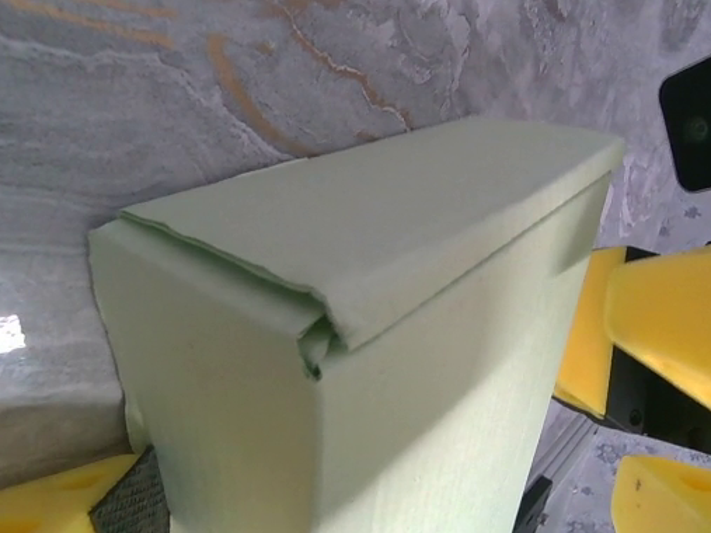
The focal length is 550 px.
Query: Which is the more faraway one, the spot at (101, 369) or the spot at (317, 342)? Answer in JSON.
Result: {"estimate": "spot at (101, 369)"}
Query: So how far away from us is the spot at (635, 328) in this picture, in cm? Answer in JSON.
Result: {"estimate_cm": 10.5}
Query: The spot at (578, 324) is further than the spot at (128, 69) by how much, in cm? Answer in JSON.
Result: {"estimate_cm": 10.2}
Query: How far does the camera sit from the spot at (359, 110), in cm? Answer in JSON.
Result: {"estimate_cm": 11.2}
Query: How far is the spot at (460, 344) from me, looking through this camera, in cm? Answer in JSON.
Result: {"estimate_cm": 8.4}
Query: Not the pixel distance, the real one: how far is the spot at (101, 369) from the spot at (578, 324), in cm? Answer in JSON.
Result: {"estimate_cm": 14.4}
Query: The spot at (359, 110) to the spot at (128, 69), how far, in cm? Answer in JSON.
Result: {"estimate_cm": 4.9}
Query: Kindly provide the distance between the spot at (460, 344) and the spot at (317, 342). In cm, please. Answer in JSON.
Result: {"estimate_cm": 3.4}
